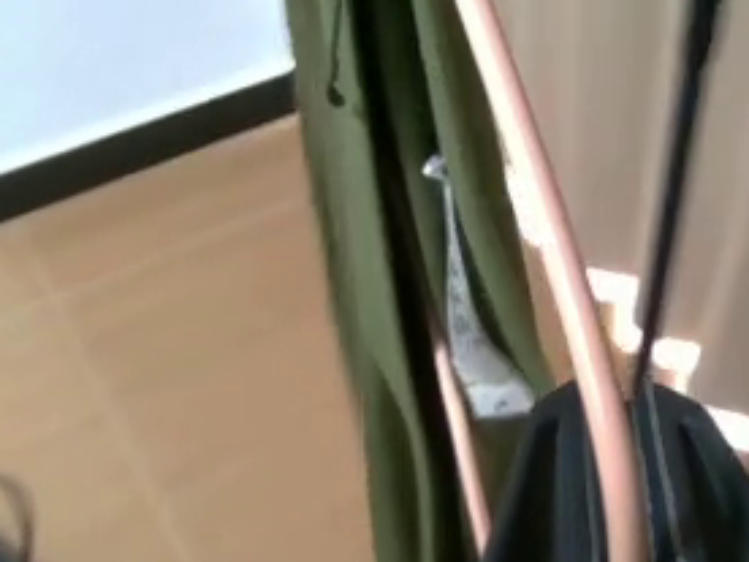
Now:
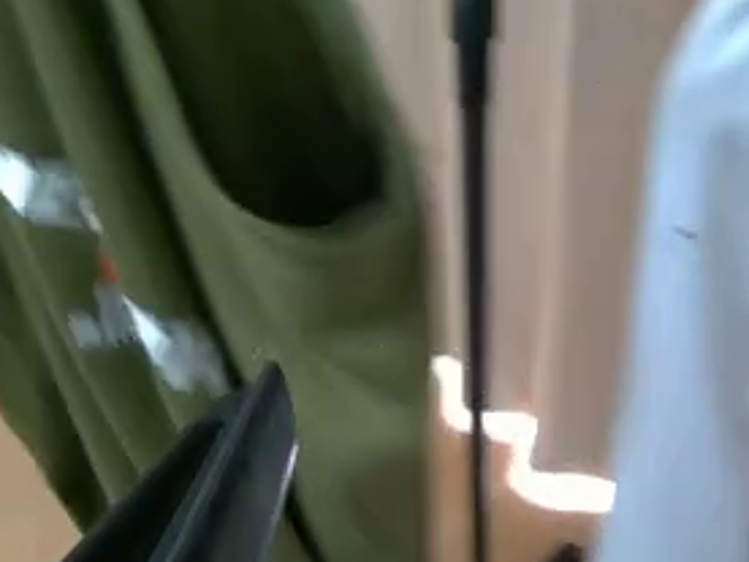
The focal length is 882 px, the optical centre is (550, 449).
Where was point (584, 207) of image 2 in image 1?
out of view
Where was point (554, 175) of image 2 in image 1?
out of view
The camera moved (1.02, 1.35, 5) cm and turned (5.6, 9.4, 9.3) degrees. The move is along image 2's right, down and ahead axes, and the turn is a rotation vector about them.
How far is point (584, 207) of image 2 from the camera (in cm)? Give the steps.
Match in image 1: out of view, so can't triangulate
Depth ~ 81.4 cm
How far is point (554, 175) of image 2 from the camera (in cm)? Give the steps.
Match in image 1: out of view, so can't triangulate
Depth ~ 81.1 cm
